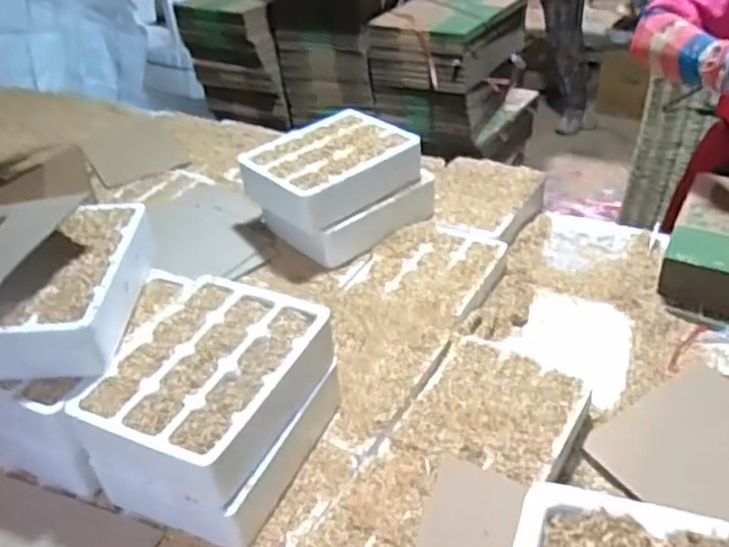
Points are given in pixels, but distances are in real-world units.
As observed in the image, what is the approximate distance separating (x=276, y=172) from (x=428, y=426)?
1.509ft

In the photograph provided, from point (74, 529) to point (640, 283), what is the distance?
864 mm

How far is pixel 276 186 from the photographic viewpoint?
3.431 feet

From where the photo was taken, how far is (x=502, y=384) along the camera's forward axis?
2.862 ft

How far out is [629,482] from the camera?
0.827 metres

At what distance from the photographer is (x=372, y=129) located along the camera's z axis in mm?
1163

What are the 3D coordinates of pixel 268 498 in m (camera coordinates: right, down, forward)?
(-0.105, 0.246, 0.763)

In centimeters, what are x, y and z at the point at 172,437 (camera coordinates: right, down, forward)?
(-18.3, 15.6, 66.9)

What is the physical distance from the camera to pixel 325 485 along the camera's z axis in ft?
2.542

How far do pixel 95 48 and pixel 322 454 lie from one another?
1.876 m

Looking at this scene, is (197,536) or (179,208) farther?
(179,208)

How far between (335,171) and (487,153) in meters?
0.940

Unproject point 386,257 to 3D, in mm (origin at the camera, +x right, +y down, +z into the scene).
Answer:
(35, -25, 1115)

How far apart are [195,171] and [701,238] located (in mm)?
916

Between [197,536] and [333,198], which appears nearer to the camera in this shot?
[197,536]

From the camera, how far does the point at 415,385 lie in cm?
88.7

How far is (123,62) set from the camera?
2.319m

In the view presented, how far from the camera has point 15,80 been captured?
2.195 metres

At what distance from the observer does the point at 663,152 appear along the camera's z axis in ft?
6.633

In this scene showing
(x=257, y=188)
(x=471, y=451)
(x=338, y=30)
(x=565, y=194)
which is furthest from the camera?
(x=565, y=194)

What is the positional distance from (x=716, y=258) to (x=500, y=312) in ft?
1.036

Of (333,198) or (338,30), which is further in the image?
(338,30)

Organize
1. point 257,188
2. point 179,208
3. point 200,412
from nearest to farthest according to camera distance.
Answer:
1. point 200,412
2. point 257,188
3. point 179,208
